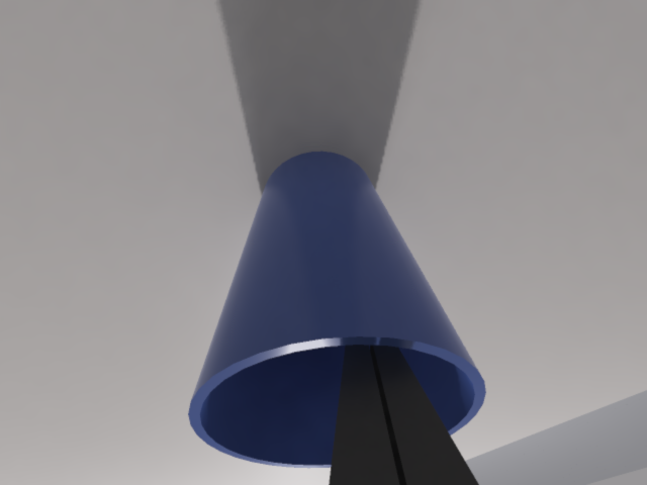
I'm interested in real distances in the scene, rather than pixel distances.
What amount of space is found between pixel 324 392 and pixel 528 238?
15.7 centimetres

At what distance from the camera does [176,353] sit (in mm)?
268

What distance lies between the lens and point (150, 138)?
156mm

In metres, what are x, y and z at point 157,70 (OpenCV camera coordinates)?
(-0.066, -0.069, 0.138)

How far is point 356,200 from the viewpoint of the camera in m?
0.13

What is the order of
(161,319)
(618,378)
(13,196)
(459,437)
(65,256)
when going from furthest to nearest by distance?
(459,437), (618,378), (161,319), (65,256), (13,196)

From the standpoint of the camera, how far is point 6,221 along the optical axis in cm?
18.0

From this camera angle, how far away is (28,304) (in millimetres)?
222

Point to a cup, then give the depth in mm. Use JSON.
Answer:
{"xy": [319, 297], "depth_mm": 83}

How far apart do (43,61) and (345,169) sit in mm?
125

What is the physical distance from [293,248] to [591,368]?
0.37 meters

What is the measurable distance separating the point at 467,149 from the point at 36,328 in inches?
11.66

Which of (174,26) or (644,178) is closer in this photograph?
(174,26)

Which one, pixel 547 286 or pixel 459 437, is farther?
pixel 459 437

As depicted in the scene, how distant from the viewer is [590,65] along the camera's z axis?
5.81 inches

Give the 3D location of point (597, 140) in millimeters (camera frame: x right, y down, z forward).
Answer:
(136, -50, 171)

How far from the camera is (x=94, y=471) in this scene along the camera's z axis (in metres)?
0.42

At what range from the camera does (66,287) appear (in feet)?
0.70
